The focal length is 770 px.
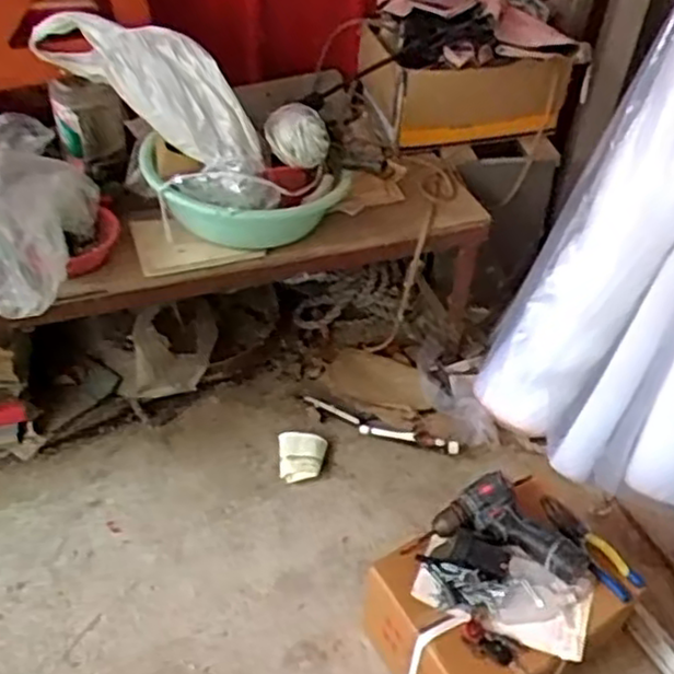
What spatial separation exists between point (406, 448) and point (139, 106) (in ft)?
2.633

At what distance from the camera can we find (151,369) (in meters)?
1.597

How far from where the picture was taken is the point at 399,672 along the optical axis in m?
1.170

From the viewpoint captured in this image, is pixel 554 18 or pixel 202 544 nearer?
pixel 202 544

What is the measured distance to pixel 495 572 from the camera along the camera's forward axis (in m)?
1.132

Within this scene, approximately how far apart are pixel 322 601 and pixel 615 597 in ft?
1.569

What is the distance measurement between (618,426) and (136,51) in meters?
1.075

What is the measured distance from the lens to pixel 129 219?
55.54 inches

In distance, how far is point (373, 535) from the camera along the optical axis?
4.622 feet

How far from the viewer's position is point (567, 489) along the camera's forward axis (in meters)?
1.520

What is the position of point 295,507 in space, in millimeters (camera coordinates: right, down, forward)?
(-76, 315, 1445)

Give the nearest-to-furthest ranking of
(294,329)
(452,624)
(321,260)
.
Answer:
(452,624) → (321,260) → (294,329)

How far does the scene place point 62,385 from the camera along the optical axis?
1.656 m

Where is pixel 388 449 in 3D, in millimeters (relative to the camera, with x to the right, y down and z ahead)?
(103, 222, 1536)

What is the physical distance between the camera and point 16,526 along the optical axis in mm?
1416

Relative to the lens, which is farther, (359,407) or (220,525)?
(359,407)

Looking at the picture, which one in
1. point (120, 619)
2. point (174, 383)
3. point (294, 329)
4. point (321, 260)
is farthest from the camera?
point (294, 329)

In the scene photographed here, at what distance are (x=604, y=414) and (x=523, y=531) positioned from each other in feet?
1.270

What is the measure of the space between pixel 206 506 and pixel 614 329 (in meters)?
0.833

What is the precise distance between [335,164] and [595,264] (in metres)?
0.515

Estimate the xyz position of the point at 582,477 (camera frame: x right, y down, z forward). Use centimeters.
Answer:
(47.0, 26.9, 147.3)

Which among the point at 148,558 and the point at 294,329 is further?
the point at 294,329

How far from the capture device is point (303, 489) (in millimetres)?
1470
